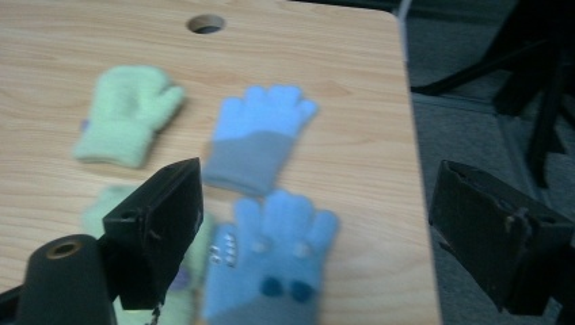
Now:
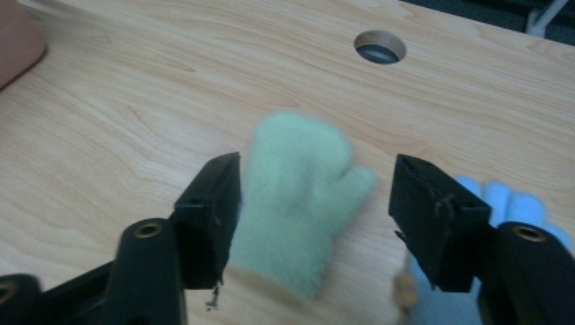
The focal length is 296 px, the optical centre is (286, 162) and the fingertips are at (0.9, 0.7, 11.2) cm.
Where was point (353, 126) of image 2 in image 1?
[181, 73]
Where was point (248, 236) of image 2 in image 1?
[90, 137]
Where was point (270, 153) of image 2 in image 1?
[107, 89]
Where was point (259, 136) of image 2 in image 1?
[99, 81]
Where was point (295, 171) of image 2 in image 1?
[126, 96]
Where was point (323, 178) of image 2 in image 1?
[145, 96]
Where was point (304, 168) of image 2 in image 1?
[131, 92]
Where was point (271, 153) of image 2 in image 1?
[108, 89]
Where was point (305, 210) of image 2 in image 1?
[132, 116]
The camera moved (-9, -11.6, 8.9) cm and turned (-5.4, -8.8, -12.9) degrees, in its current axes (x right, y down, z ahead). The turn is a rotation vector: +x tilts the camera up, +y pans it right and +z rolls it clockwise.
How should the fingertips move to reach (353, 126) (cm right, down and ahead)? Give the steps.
In image 1: (181, 73)
Lens distortion: small
Without the rotation = (181, 73) rotated by (5.4, 8.8, 12.9) degrees = (252, 29)
Shift in x = 252 − 353 = -101 px
Pixels from centre = 252 − 286 = -34 px
Depth = (focal length × move right − pixels from centre × move ahead) / shift = (296 × (-9) − (-34) × 8.9) / (-101) = (-2664 − (-302.6)) / (-101) = -2361.4 / (-101) = 23.4 cm
Right of the camera = (x − centre x) × depth / focal length = (353 − 286) × 23.4 / 296 = 5.3 cm
Down from the camera = (y − centre y) × depth / focal length = (126 − 162) × 23.4 / 296 = -2.8 cm
From the fingertips = (right, down, depth) − fingertips = (5.3, -2.8, 23.4) − (0.9, 0.7, 11.2) = (4.4, -3.5, 12.2) cm
Between the fingers? no
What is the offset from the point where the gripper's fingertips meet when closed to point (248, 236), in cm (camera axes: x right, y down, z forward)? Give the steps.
In image 1: (90, 137)
Lens distortion: small
Without the rotation = (90, 137) rotated by (5.4, 8.8, 12.9) degrees = (159, 76)
Shift in y = 76 − 236 = -160 px
Pixels from centre = 76 − 162 = -86 px
Depth = (focal length × move down − pixels from centre × move ahead) / shift = (296 × (-11.6) − (-86) × 8.9) / (-160) = (-3433.6 − (-765.4)) / (-160) = -2668.2 / (-160) = 16.7 cm
Right of the camera = (x − centre x) × depth / focal length = (248 − 286) × 16.7 / 296 = -2.1 cm
Down from the camera = (y − centre y) × depth / focal length = (236 − 162) × 16.7 / 296 = 4.2 cm
From the fingertips = (right, down, depth) − fingertips = (-2.1, 4.2, 16.7) − (0.9, 0.7, 11.2) = (-3.0, 3.5, 5.5) cm
Between the fingers? no
